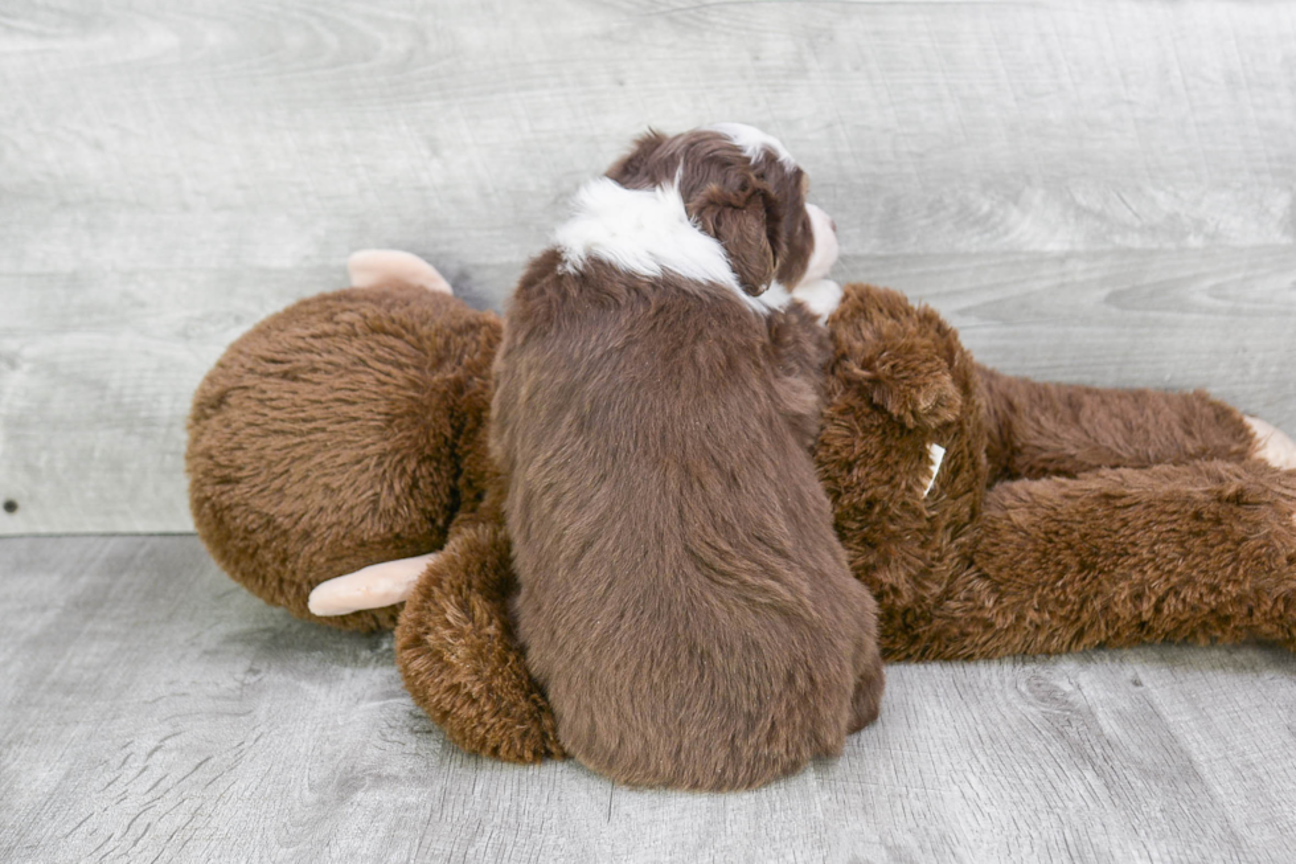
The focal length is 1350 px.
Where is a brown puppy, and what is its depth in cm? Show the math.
Location: (681, 474)
Edge pixels: (660, 135), (702, 786)
Size in the image = √((702 − 660)² + (786 − 135)²) = 652 px
Actual size ≈ 29.0 cm
Depth = focal length × actual size / size in the image = 1350 × 29.0 / 652 = 60.0 cm
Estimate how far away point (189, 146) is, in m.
0.806
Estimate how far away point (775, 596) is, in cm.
59.1
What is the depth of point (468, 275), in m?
0.821
